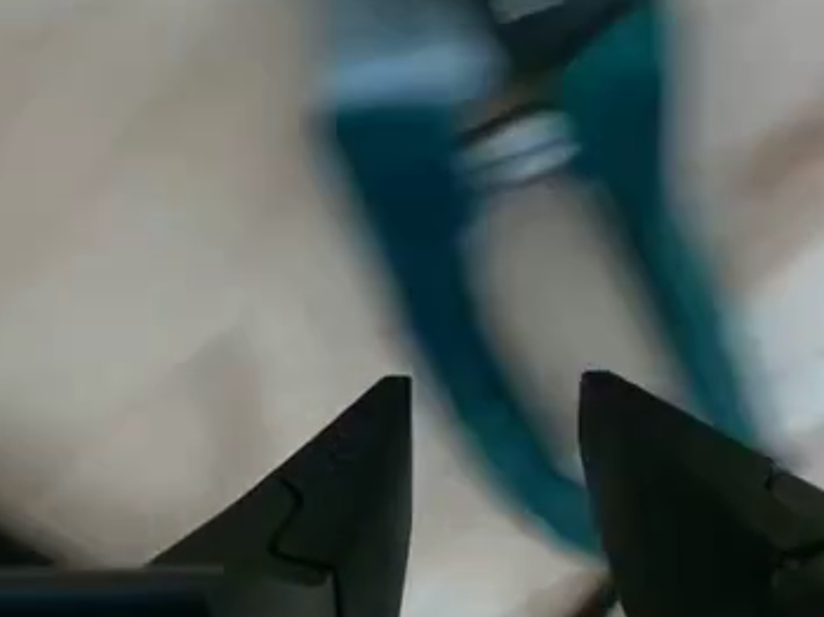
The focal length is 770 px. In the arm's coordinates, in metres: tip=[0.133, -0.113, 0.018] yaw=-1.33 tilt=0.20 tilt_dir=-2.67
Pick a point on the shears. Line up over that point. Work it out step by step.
Shears: pixel (507, 168)
Where the gripper would land: (478, 344)
Offset right in the image ≈ 0.003 m
Offset up in the image ≈ 0.029 m
Image right, in the arm's axes = (cos(yaw), sin(yaw)) = (cos(-1.33), sin(-1.33)) = (0.238, -0.971)
Image up, in the arm's axes = (-sin(yaw), cos(yaw)) = (0.971, 0.238)
Move = offset right × image right + offset up × image up = 0.003 × (0.238, -0.971) + 0.029 × (0.971, 0.238) = (0.029, 0.004) m
Target = tip + move = (0.133, -0.113) + (0.029, 0.004) = (0.162, -0.109) m
Length of the move = √(0.029² + 0.004²) = 0.029 m
Lined up to begin with (within 0.02 m)? 0.029 ≥ 0.02, so no
